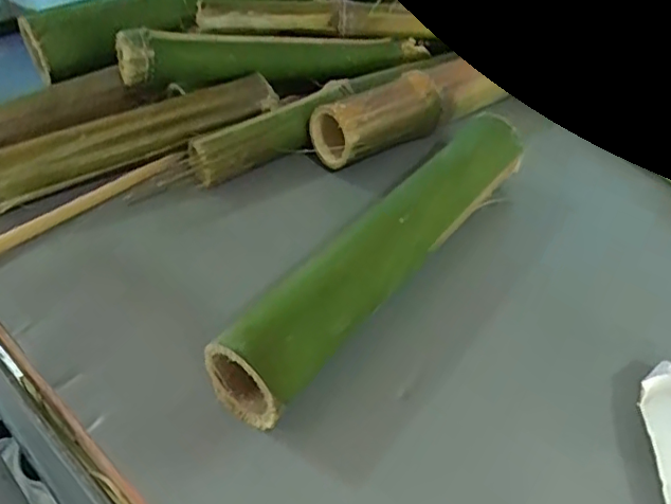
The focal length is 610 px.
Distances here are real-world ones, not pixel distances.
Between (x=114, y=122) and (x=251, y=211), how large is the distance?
78mm

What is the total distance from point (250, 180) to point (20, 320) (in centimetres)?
12.5

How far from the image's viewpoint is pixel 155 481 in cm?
18.8

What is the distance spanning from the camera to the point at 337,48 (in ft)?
1.200

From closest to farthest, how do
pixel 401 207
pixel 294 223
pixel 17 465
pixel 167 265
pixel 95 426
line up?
pixel 95 426, pixel 401 207, pixel 167 265, pixel 294 223, pixel 17 465

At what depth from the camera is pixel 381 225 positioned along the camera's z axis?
0.231m

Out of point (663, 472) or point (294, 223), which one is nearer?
point (663, 472)

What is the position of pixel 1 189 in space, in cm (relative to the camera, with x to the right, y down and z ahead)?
(-15.4, -2.9, 28.2)

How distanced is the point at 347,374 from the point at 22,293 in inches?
5.51

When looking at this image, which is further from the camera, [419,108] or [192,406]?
[419,108]

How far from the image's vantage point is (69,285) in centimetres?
24.8

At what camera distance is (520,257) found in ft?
0.826

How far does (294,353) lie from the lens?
7.53 inches

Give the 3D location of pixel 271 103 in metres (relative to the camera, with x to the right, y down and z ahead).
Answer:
(-0.034, -0.079, 0.328)

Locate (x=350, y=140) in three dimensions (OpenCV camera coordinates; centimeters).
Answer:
(0.7, -5.4, 29.8)

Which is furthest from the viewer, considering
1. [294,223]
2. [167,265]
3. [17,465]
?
[17,465]

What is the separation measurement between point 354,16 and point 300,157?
108 millimetres

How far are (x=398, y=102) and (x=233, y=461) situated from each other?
198 mm

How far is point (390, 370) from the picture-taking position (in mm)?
207

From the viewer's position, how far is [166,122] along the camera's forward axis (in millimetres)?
307

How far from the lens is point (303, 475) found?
18.3 cm

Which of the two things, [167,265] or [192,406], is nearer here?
[192,406]

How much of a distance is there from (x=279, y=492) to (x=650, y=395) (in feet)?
0.395
